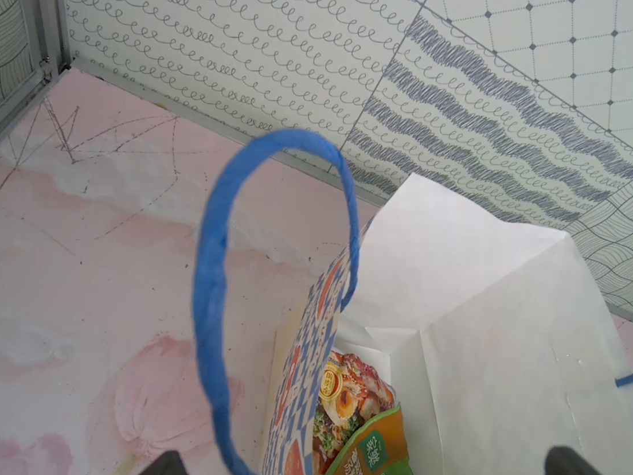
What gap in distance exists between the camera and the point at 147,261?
444mm

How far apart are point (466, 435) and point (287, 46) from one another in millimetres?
467

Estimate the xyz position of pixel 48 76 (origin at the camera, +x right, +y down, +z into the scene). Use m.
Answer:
(-0.344, -0.195, 0.562)

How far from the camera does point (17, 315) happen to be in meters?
0.38

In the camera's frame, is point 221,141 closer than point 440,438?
No

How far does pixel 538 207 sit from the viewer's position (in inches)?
24.16

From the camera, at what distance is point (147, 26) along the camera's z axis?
1.715 ft

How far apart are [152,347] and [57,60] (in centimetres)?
39.0

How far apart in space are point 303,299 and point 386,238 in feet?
0.70

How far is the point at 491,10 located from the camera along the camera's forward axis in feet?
1.39

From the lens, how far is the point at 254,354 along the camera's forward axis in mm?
431

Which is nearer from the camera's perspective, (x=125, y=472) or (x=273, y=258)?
(x=125, y=472)

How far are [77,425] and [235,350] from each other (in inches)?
5.60

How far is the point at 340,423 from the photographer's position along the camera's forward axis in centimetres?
32.9

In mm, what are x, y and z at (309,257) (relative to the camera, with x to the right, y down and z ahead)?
(-6, 25, 525)

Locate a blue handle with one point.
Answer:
[211, 299]

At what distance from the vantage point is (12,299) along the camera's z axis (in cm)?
38.4

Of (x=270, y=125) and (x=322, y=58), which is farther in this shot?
(x=270, y=125)
